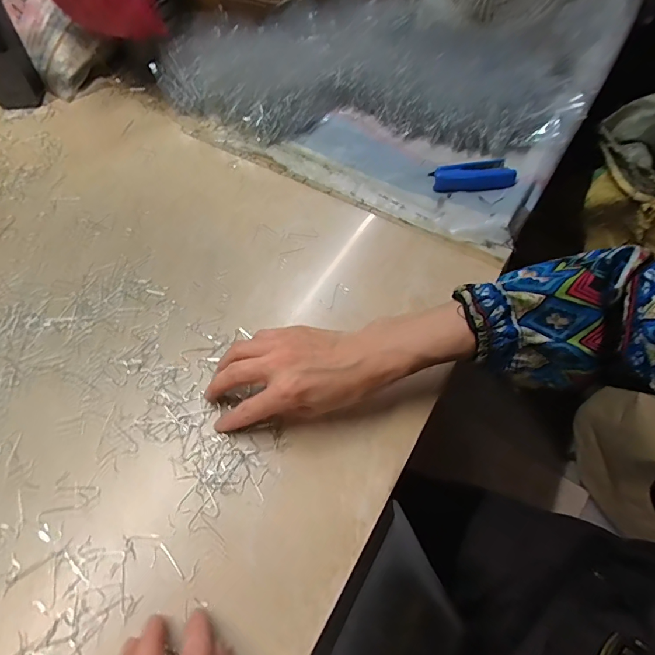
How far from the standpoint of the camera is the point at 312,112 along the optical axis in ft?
1.974

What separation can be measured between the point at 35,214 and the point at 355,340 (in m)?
0.405

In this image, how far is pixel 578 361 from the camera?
0.322 meters

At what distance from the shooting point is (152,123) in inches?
23.32

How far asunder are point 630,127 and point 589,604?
0.792m

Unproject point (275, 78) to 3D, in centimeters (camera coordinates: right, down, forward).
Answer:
(-6.9, -33.1, 57.8)

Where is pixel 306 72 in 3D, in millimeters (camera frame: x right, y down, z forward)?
(-29, -352, 600)

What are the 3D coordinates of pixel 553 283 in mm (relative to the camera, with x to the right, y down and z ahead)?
(164, -32, 315)

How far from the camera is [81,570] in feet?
1.018

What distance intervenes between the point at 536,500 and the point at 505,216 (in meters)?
0.863

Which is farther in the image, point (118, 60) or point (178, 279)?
point (118, 60)

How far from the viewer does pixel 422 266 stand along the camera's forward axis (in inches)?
19.15

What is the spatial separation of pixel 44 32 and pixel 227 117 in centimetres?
27.5

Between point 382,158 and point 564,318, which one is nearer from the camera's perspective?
point 564,318

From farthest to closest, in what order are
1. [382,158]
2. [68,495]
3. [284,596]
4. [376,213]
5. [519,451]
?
1. [519,451]
2. [382,158]
3. [376,213]
4. [68,495]
5. [284,596]

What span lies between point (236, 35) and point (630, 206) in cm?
61.6

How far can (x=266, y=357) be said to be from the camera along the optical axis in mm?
341

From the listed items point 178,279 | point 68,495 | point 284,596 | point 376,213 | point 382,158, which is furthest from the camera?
point 382,158

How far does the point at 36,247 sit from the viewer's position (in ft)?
1.532

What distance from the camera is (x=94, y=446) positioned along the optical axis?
0.358m

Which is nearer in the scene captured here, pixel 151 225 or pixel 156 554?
pixel 156 554

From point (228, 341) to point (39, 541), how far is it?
20.9cm

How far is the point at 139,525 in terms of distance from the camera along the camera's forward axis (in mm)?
328
